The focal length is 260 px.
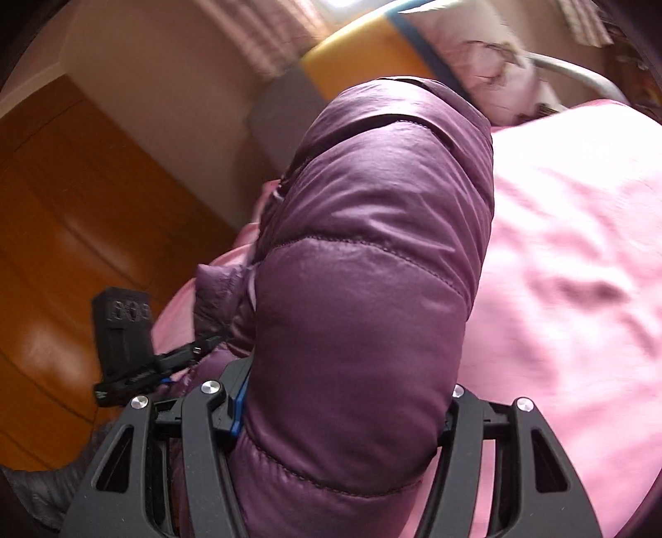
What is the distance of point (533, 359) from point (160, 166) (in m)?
1.92

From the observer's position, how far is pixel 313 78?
0.76 metres

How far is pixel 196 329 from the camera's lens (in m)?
0.20

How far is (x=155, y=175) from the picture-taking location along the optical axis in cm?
129.5

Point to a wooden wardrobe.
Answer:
[62,232]

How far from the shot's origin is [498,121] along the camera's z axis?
22.21 inches

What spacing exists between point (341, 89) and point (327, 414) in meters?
1.01

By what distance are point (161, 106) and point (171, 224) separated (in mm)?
761

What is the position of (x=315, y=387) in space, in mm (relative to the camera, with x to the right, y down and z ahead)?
(-4, 35, 75)

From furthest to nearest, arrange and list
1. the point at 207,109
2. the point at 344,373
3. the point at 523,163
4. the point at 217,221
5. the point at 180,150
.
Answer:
the point at 217,221, the point at 180,150, the point at 207,109, the point at 523,163, the point at 344,373

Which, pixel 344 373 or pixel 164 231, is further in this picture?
pixel 164 231

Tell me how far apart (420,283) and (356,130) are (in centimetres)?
9.0

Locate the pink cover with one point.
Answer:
(579, 269)

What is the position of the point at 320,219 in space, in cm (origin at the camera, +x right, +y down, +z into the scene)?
(-0.3, -2.0, 9.2)

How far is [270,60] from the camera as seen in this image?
2.687ft

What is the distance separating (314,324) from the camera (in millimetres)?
79

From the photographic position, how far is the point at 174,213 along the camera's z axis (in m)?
1.39

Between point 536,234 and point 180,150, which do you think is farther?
point 180,150

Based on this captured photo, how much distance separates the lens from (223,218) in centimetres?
176.4
